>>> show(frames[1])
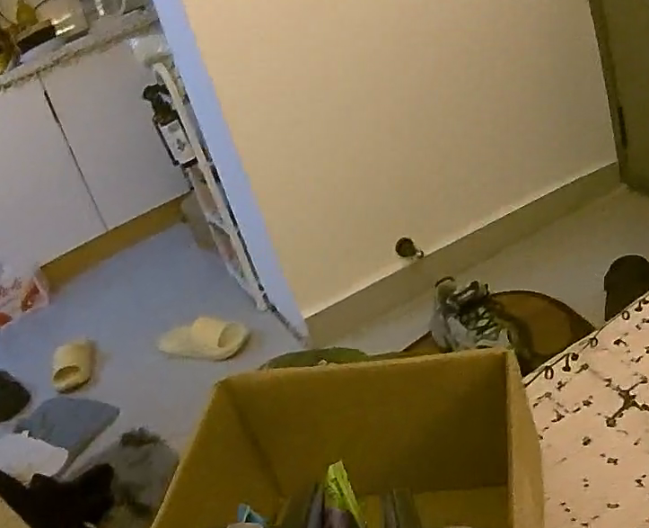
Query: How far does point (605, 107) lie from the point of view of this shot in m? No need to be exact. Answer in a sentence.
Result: Point (605, 107) lies at roughly 1.5 m from the camera.
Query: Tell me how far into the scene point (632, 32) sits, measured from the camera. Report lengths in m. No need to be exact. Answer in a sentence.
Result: The camera is separated from point (632, 32) by 1.3 m.
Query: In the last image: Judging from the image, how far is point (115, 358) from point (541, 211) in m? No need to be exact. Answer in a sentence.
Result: The segment joining point (115, 358) and point (541, 211) has a length of 1.1 m.
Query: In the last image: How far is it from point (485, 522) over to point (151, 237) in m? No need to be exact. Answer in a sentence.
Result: The distance separating point (485, 522) and point (151, 237) is roughly 2.1 m.
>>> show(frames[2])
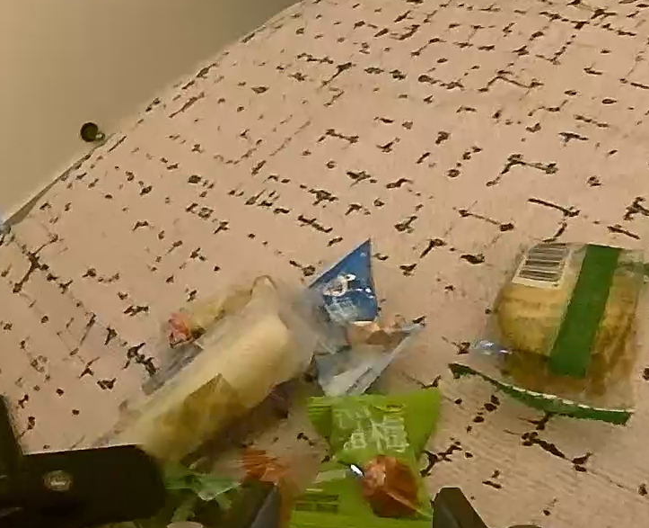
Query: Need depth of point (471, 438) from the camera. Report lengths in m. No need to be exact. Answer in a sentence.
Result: Point (471, 438) has a depth from the camera of 0.2 m.
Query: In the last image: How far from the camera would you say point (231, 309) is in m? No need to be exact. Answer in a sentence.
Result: Point (231, 309) appears at a camera distance of 0.3 m.
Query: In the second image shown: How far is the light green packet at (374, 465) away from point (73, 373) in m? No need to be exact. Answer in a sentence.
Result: A straight line from the light green packet at (374, 465) to point (73, 373) would be 0.2 m long.
